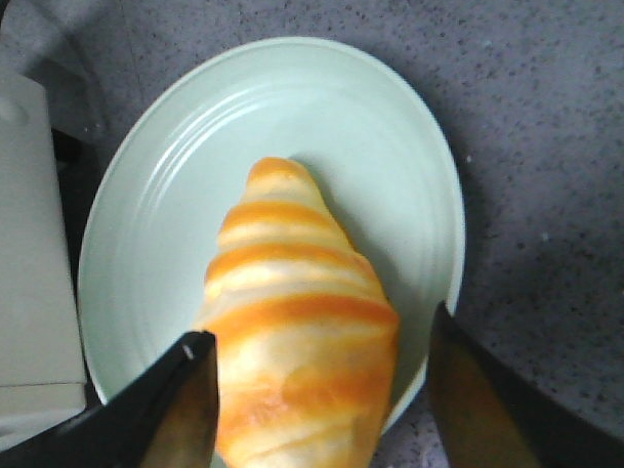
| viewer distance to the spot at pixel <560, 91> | 19.7 cm. |
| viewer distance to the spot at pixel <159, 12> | 32.5 cm. |
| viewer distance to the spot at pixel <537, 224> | 19.0 cm. |
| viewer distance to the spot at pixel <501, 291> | 19.1 cm. |
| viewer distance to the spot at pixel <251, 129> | 25.5 cm. |
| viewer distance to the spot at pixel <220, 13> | 29.7 cm. |
